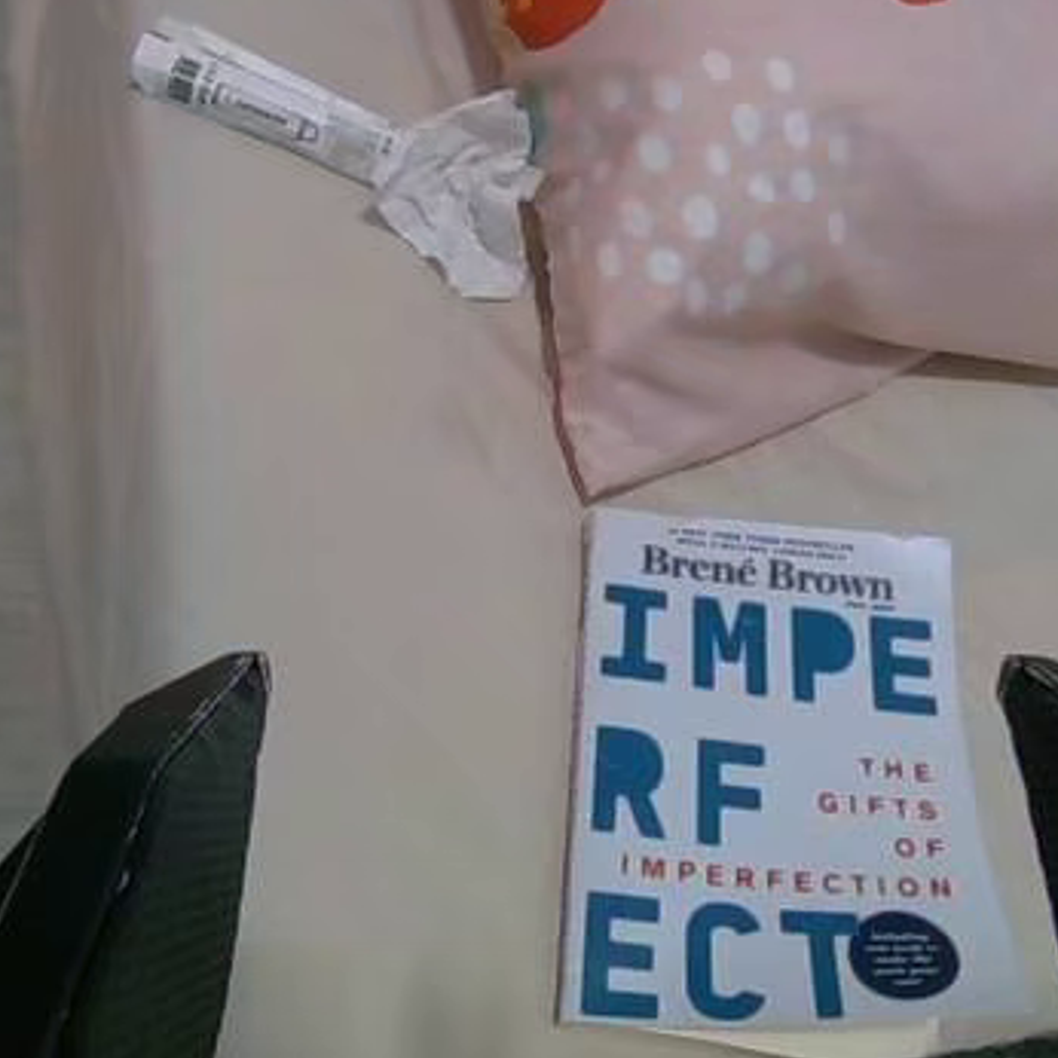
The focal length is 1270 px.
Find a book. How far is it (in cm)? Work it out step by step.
Pixel: (772, 769)
Opposite edges: (576, 778), (973, 802)
Apparent span = √((973 - 576)² + (802 - 778)²) = 398 px
Physical span ≈ 14.8 cm
Depth = focal length × physical span / apparent span = 1270 × 14.8 / 398 = 47.2 cm
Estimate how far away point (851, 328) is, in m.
0.59
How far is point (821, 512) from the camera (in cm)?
56.9
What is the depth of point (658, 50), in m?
0.52
